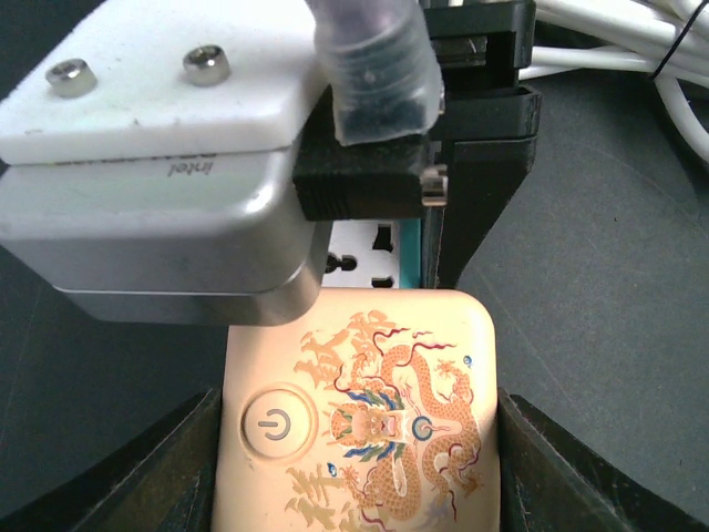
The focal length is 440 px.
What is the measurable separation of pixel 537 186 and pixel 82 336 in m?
0.204

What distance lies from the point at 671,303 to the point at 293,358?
0.163m

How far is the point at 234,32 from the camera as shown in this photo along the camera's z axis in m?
0.062

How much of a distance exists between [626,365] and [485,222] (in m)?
0.111

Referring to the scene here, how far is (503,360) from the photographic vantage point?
172mm

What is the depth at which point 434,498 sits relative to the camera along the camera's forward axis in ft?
0.276

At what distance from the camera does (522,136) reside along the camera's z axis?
0.285ft

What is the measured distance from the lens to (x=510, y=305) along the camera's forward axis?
176 mm

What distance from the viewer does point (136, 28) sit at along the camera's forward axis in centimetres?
6.7

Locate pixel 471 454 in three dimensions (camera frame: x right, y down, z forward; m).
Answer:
(0.023, 0.039, 0.086)

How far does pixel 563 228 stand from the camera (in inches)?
7.15

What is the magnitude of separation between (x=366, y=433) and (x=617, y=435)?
0.129 meters

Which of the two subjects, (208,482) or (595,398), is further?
(595,398)

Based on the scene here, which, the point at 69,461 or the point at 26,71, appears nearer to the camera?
the point at 69,461

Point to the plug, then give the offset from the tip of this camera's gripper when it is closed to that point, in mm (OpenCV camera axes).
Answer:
(360, 422), offset (0, 0, -7)

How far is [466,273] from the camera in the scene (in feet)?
0.587

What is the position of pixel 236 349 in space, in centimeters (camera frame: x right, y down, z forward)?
(-2.6, 1.9, 9.3)
